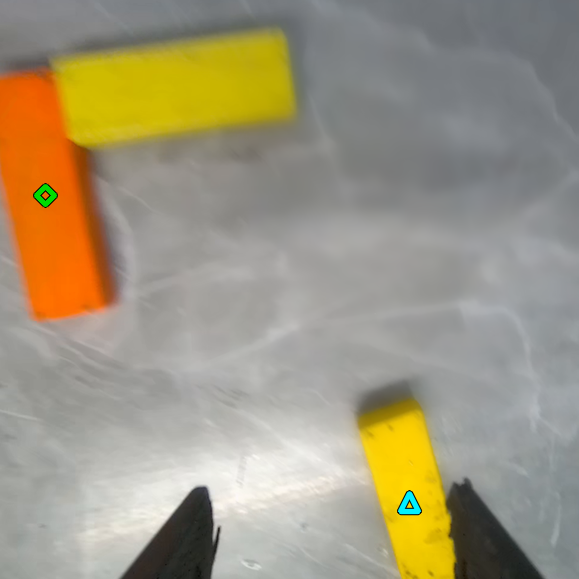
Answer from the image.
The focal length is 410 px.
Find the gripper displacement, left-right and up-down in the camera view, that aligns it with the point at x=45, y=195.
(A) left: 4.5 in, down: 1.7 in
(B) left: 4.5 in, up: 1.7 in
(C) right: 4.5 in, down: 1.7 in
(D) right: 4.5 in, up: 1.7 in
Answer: B
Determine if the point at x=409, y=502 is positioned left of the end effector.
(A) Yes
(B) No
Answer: B
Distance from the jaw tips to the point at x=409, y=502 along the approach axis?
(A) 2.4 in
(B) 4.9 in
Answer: A
